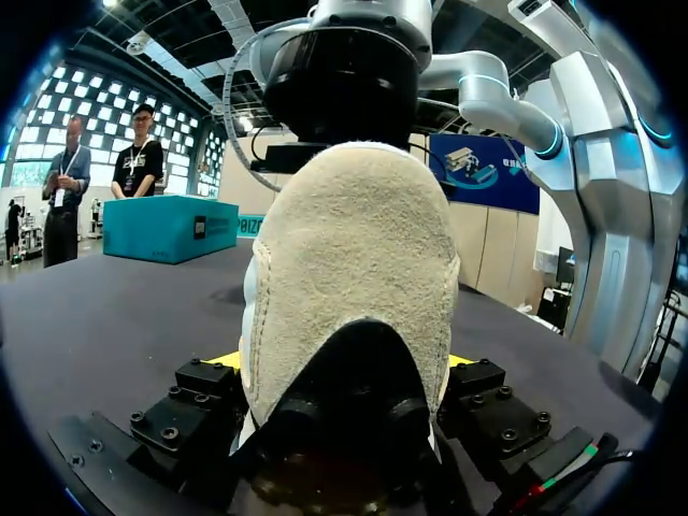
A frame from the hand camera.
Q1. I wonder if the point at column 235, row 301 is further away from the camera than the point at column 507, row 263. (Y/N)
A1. N

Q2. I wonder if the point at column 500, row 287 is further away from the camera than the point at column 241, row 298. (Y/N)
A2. Y

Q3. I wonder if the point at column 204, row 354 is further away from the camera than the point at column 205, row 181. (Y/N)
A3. N

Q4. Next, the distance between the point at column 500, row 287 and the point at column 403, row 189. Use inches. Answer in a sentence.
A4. It's about 109.9 inches.

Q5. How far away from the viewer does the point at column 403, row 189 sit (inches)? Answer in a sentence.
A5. I'd say 2.1 inches.

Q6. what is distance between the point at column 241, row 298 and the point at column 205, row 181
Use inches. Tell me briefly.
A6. roughly 304.2 inches

